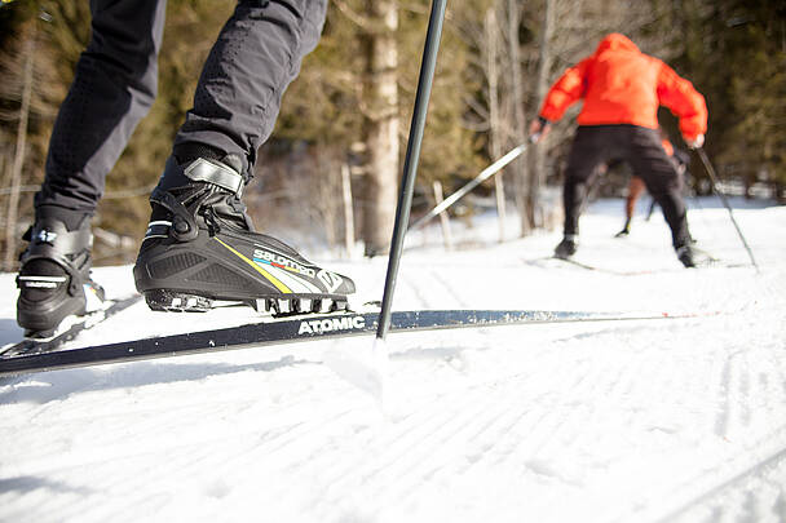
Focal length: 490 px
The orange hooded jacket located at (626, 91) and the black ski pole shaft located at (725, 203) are 0.91 m apart.
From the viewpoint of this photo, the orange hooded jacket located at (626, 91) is 3.07 m away.
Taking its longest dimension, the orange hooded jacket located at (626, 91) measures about 0.96 m.
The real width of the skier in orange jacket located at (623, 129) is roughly 1.11 m.
